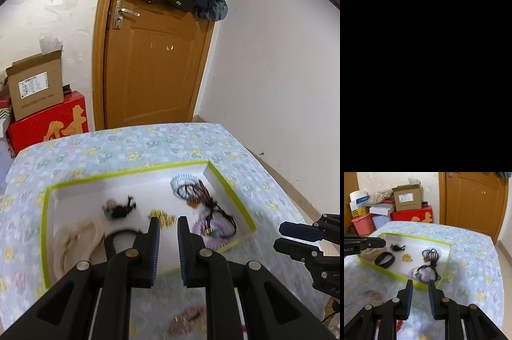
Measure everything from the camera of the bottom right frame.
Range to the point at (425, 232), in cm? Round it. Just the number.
38
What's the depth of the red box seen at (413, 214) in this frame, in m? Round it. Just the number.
0.80
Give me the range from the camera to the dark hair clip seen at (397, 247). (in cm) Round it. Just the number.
29
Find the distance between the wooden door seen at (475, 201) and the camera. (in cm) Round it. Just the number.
78
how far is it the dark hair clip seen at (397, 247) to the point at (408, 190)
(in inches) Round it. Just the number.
26
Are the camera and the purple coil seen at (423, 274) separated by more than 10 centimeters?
Yes
